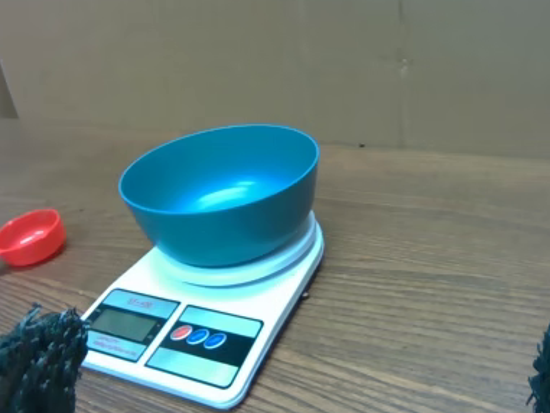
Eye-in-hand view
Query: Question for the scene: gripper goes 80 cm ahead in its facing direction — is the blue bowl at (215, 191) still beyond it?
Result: No
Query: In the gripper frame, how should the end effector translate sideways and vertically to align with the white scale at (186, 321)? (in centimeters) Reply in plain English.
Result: It's 9.8 cm left and 17.7 cm down.
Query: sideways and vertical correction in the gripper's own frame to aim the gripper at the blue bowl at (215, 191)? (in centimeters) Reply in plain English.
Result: The gripper should go 10.3 cm left and 14.7 cm down.
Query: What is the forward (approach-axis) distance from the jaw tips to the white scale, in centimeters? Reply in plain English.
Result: 19.5 cm from the fingertips.
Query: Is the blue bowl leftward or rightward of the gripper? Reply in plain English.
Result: Left, I think.
